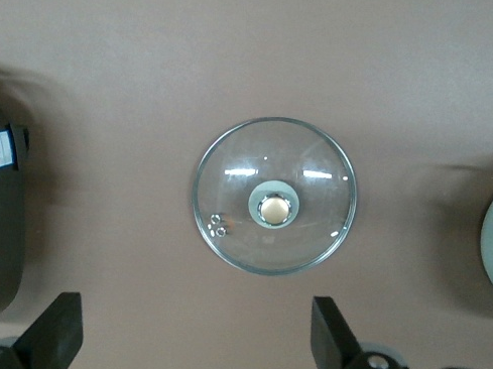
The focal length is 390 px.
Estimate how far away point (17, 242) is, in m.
0.56
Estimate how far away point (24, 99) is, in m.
0.59
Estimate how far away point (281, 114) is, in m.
0.56
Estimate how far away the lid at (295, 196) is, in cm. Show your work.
True size ≈ 24.2 cm
Edge pixels: (193, 196), (356, 196)
Apparent size = 356 - 193 = 163 px
Depth = focal length * true size / apparent size = 390 * 24.2 / 163 = 57.9 cm
